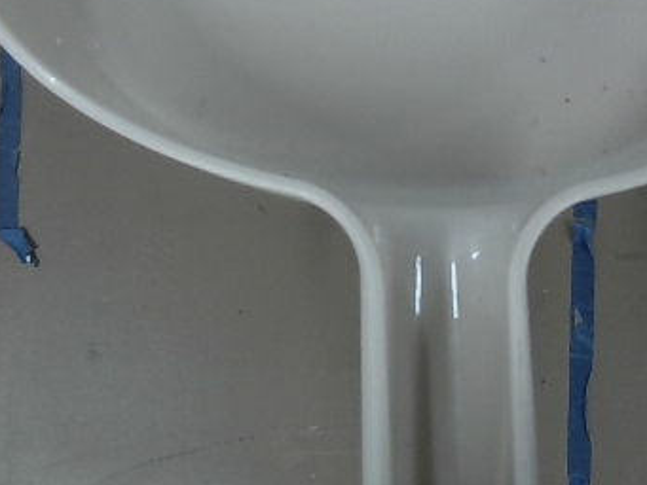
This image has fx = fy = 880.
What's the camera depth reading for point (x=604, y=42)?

Around 22.2 cm

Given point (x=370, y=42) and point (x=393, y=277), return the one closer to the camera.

Point (x=393, y=277)

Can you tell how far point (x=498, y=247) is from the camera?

Around 16.3 cm

